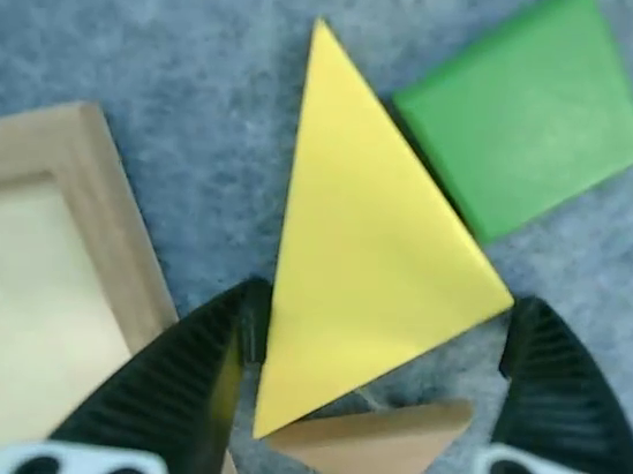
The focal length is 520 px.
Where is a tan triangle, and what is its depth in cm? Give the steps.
Pixel: (362, 441)
Edge pixels: (292, 456), (461, 433)
Size in pixels = √((461 − 292)² + (456 − 433)²) = 171 px
True size ≈ 4.0 cm
Depth = focal length × true size ÷ size in pixels = 520 × 4.0 ÷ 171 = 12.2 cm
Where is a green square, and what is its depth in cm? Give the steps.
Pixel: (522, 112)
Edge pixels: (486, 35), (572, 196)
Size in pixels = √((572 − 486)² + (196 − 35)²) = 183 px
True size ≈ 3.4 cm
Depth = focal length × true size ÷ size in pixels = 520 × 3.4 ÷ 183 = 9.7 cm
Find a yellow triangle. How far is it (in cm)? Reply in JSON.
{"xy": [367, 242], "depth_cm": 9.9}
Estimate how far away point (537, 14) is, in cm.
8.7
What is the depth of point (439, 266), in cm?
9.9
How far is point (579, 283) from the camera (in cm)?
11.3
